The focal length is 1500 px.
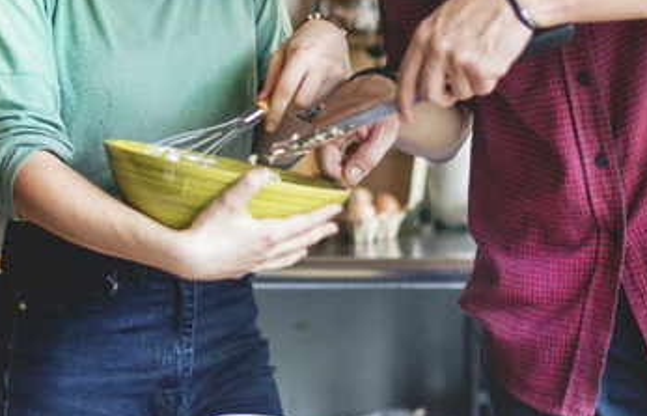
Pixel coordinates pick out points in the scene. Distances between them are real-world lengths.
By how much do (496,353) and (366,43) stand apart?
197cm

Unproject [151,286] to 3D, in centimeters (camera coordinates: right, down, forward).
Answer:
(-24, 11, 208)

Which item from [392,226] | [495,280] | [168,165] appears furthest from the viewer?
[392,226]

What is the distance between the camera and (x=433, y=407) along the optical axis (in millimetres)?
4119

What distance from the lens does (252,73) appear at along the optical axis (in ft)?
7.23

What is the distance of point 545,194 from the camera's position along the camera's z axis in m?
1.99

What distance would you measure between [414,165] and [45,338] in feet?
6.03

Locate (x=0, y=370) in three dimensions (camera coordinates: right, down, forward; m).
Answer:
(-0.45, 0.23, 2.09)

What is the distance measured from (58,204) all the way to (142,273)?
257 mm

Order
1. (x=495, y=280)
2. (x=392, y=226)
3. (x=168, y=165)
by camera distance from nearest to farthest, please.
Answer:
1. (x=168, y=165)
2. (x=495, y=280)
3. (x=392, y=226)

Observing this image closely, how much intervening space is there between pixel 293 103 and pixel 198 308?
1.04ft

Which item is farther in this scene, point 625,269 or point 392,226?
point 392,226

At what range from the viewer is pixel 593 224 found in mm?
1953

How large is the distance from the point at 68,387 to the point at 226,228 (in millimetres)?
457

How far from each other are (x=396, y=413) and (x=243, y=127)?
1.97m

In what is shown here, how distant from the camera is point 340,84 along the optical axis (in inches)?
82.9

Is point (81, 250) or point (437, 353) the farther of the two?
point (437, 353)

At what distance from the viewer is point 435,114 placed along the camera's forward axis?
215cm

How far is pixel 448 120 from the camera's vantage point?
218cm

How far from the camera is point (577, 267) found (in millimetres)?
1959

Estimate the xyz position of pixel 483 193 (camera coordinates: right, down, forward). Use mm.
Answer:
(225, -21, 2122)

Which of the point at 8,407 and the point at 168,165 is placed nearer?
the point at 168,165

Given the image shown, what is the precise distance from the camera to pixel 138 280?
6.81 feet
